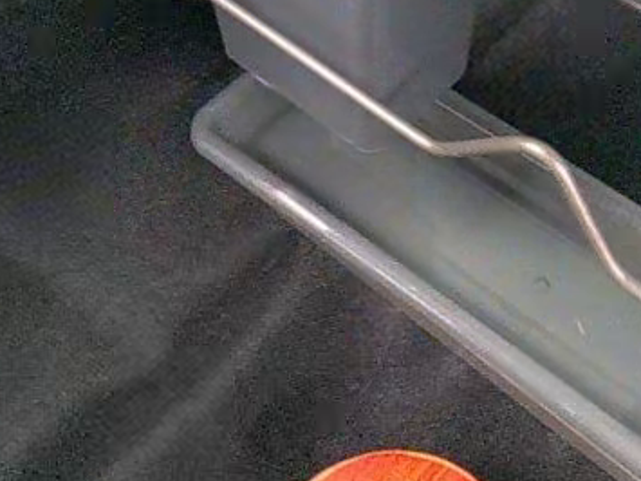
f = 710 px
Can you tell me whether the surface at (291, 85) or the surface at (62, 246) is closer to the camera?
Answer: The surface at (291, 85)
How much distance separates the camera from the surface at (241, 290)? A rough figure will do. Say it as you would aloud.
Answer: Twenty-two centimetres
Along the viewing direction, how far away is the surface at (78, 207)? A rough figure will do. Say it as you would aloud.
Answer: Twenty-four centimetres
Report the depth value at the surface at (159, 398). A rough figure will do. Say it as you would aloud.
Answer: Twenty centimetres
